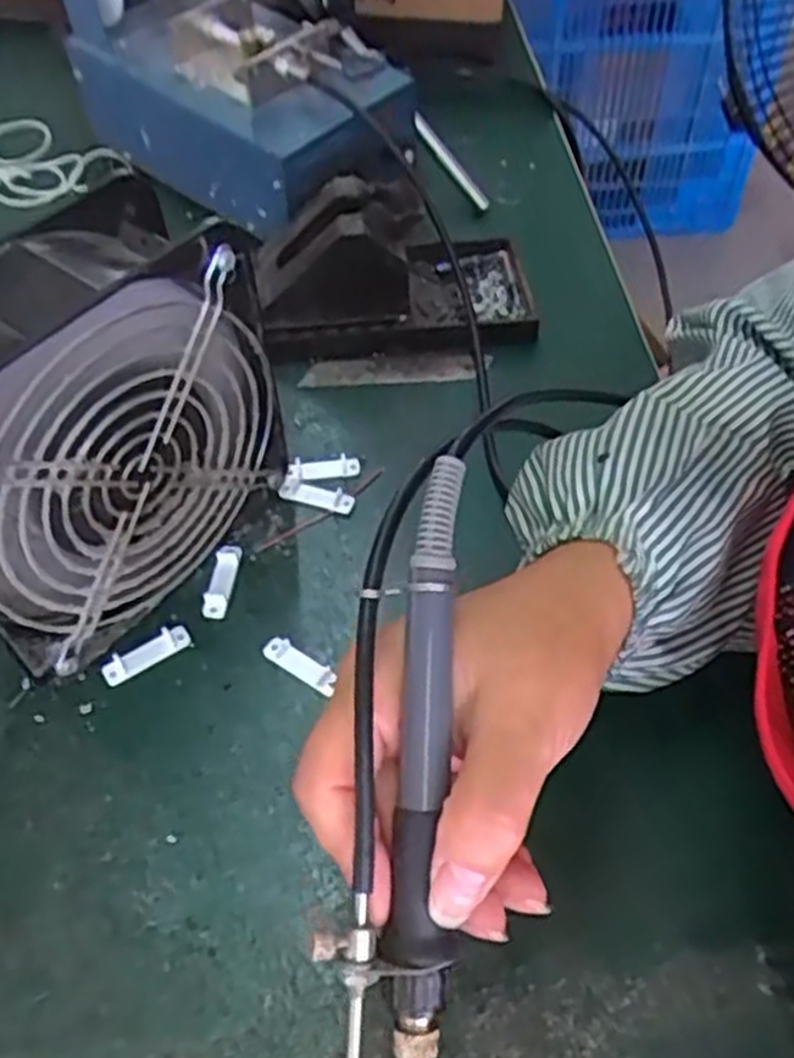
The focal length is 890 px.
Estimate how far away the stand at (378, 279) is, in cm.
47.8
